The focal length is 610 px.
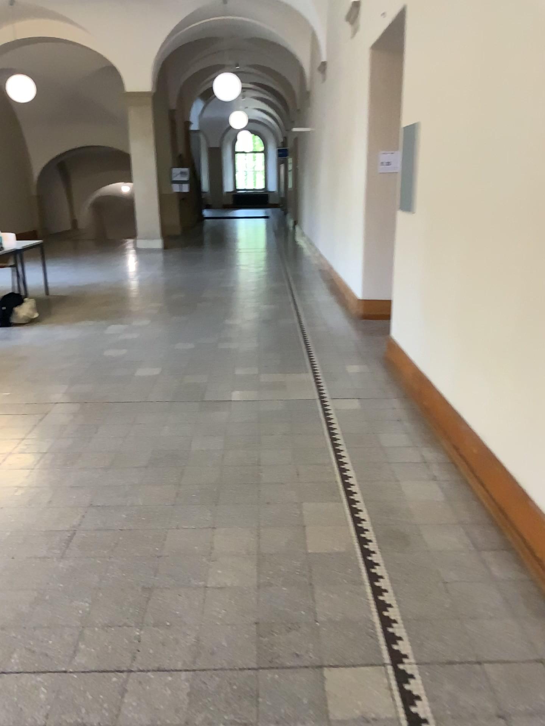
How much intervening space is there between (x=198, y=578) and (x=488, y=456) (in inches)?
56.7

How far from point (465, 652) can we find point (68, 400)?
3.14 m

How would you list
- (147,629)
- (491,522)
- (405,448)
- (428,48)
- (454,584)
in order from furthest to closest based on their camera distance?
(428,48) > (405,448) > (491,522) > (454,584) > (147,629)

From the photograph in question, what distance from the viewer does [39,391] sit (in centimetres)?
442

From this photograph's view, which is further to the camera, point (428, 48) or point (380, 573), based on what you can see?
point (428, 48)

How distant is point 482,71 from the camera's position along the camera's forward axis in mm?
2816

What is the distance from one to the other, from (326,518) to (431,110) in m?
2.54

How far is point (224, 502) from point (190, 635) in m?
0.89

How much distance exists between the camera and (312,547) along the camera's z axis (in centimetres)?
252

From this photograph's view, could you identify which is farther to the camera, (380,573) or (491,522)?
(491,522)

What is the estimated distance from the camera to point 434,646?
1.98 m

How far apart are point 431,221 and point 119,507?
96.8 inches

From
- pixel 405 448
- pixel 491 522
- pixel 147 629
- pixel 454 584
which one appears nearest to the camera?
pixel 147 629

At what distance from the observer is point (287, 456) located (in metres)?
3.35

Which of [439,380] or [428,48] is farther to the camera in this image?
[428,48]

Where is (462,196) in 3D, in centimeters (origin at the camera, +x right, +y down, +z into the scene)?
(99, -82, 312)

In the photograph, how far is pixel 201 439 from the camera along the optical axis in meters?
3.57

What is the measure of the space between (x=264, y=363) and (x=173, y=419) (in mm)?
1294

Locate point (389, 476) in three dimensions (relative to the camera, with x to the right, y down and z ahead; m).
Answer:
(0.61, 0.63, 3.12)

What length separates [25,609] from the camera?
2156 millimetres

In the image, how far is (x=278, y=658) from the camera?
1.94 m

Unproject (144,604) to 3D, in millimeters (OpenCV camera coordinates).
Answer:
(-457, 901, 2186)

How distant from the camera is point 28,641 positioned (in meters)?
2.01
